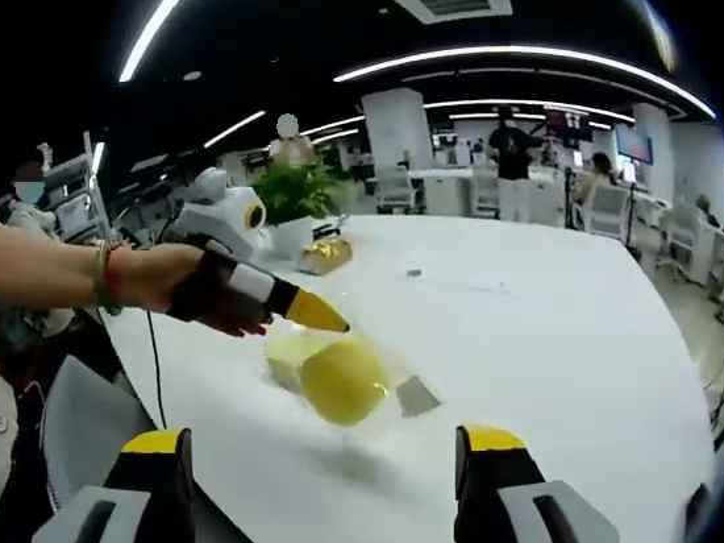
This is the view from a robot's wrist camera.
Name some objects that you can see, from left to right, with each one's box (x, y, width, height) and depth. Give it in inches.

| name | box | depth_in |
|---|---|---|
| beaded bracelet | [93, 241, 29, 74] | 8.2 |
| green potted plant | [253, 163, 85, 95] | 31.8 |
| yellow packaged item | [297, 236, 56, 39] | 28.7 |
| white chair | [375, 166, 42, 46] | 126.9 |
| white chair | [470, 170, 30, 49] | 100.1 |

